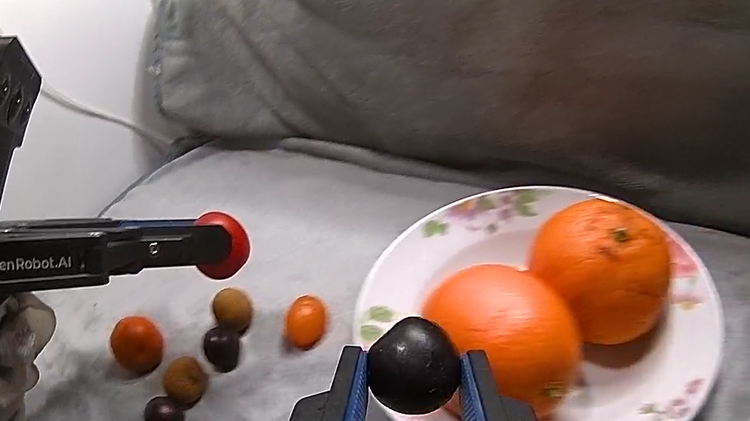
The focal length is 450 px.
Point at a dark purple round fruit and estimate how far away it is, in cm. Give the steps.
Location: (415, 368)
Edge pixels: (381, 402), (447, 336)
Apparent span = sqrt((447 - 381)^2 + (402 - 336)^2) = 93 px
Real span: about 2.5 cm
Distance = focal length * real span / apparent span = 450 * 2.5 / 93 = 12.1 cm
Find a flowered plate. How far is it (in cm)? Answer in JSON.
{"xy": [632, 398], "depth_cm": 17.0}
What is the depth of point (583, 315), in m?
0.182
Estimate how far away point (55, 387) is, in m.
0.235
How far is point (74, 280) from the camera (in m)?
0.123
